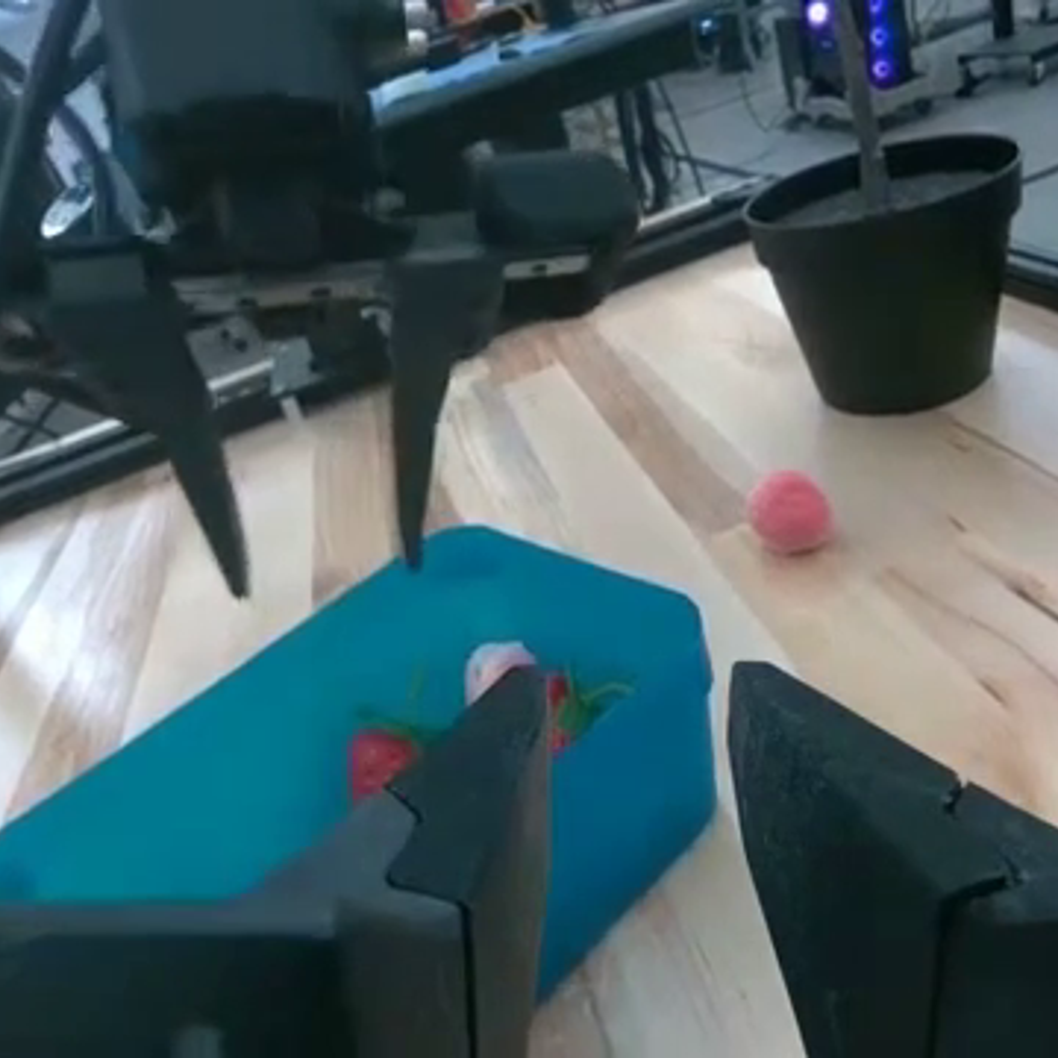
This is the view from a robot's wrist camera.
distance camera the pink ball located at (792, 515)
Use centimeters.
37 centimeters

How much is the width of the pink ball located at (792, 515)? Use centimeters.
3 centimeters

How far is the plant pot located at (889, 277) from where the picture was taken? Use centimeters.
40 centimeters

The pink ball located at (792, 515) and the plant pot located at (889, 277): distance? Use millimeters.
115 millimeters

